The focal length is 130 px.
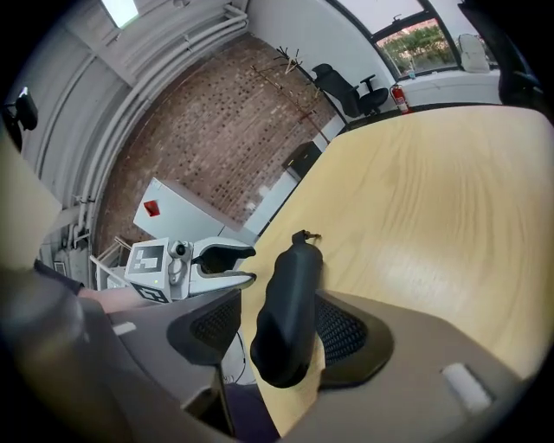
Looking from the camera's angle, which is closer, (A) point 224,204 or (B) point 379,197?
(B) point 379,197

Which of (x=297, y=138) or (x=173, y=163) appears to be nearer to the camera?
(x=173, y=163)

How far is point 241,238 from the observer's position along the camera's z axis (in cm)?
134.3

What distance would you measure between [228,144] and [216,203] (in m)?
0.808

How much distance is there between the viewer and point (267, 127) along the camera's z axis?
1.578m

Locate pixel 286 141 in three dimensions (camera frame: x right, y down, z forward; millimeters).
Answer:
(112, -1167, 1722)

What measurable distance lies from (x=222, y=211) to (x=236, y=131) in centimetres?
109.9

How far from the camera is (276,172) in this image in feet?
5.979

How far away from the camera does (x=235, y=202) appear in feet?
5.805

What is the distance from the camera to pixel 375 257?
4.93 inches

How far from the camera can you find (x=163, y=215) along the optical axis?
3.251ft

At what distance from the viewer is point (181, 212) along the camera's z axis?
1.052 meters

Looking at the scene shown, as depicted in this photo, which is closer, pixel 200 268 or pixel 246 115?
pixel 200 268

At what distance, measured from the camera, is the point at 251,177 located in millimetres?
1736

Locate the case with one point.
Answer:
(290,304)

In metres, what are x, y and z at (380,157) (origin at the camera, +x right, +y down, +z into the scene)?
(0.194, -0.123, 0.198)

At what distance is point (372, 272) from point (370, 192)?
0.410ft

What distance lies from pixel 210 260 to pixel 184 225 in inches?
46.02
